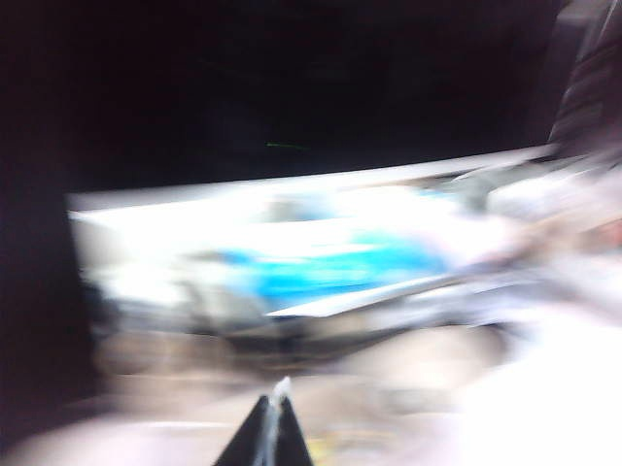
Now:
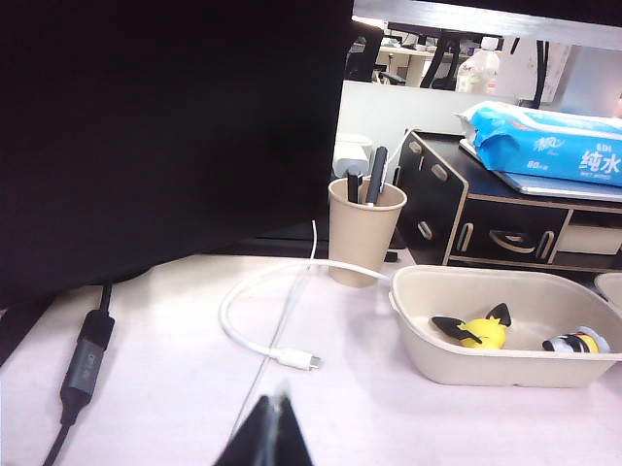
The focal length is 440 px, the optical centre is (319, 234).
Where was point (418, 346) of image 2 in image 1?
out of view
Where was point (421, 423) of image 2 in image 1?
out of view
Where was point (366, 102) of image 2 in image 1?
[159, 237]
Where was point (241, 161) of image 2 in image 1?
[29, 381]
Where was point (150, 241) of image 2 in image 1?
out of view
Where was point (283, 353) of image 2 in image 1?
out of view
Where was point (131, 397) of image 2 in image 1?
out of view
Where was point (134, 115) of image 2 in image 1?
out of view
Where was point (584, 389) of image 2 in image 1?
out of view
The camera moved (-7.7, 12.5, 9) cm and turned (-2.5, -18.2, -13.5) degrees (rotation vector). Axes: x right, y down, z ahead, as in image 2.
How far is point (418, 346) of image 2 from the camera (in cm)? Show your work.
Match in image 1: out of view, so can't triangulate
Depth by eye ≈ 32.6 cm
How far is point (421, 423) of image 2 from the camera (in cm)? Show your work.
Match in image 1: out of view, so can't triangulate
Depth by eye ≈ 30.4 cm
